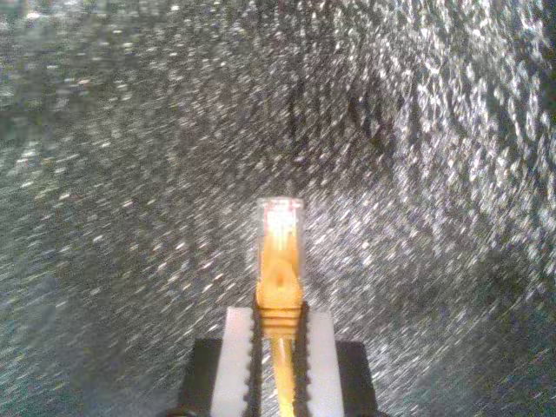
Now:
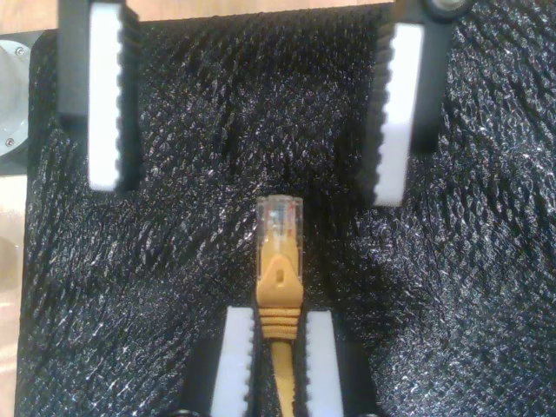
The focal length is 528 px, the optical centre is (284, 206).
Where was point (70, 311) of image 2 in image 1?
out of view
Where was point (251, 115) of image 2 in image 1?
out of view
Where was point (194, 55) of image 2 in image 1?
out of view
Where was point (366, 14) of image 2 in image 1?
out of view
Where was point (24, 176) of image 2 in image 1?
out of view
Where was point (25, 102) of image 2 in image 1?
out of view
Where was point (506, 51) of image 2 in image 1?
out of view
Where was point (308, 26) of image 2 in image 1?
out of view
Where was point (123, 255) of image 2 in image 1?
out of view
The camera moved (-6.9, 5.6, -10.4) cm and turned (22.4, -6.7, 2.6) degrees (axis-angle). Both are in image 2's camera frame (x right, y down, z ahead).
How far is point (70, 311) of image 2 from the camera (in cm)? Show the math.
Same point in image 1: out of view, so can't triangulate
Depth by eye: about 40.0 cm
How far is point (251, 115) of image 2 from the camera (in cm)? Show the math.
Same point in image 1: out of view, so can't triangulate
Depth by eye: about 39.9 cm
